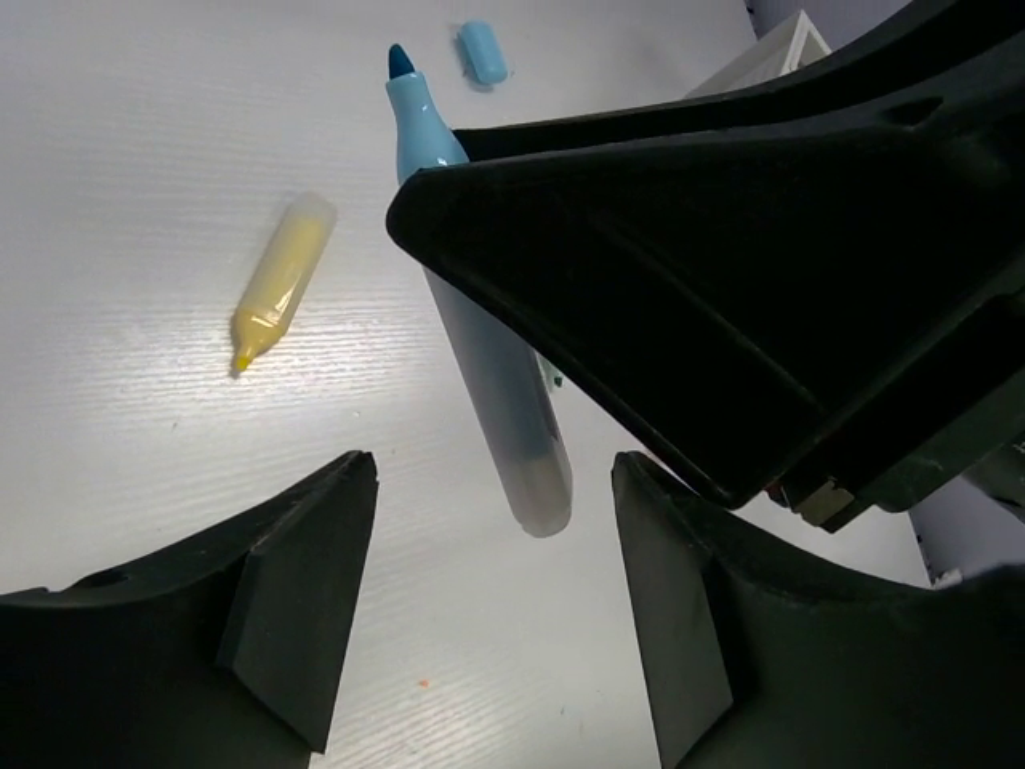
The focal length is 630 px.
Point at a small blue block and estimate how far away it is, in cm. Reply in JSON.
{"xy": [484, 53], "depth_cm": 42.0}
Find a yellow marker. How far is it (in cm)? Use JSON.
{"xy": [281, 281], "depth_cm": 30.2}
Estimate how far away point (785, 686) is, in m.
0.058
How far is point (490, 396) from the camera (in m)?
0.133
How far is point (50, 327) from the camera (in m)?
0.250
